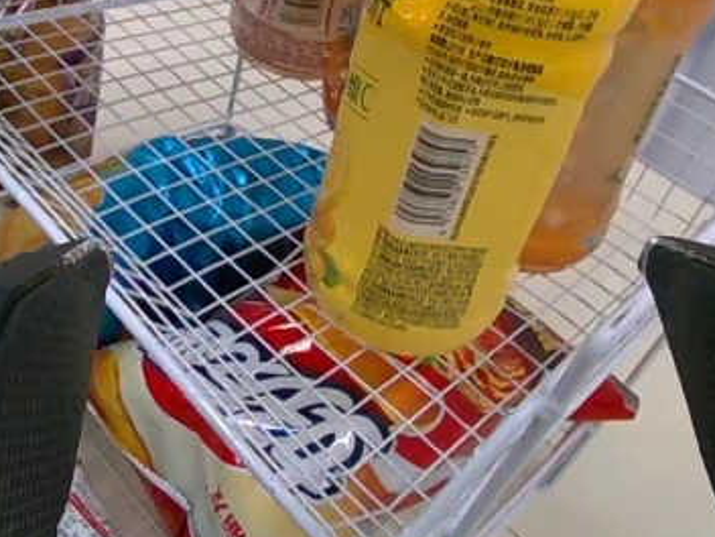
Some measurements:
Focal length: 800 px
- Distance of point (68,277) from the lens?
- 8.7 centimeters
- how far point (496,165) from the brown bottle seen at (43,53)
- 26.7 centimeters
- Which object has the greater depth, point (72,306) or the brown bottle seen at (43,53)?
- the brown bottle seen at (43,53)
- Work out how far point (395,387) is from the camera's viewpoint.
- 30.4 centimeters
